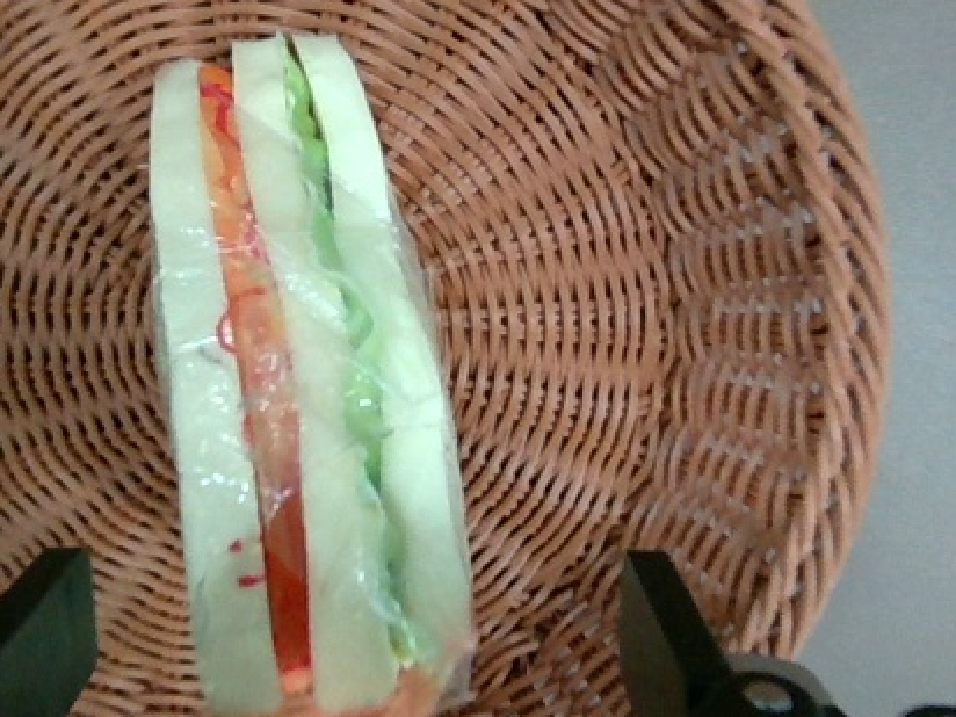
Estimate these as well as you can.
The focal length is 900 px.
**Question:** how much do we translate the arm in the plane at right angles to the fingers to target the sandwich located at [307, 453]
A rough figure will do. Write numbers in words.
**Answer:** left: nine millimetres, up: twenty-four millimetres

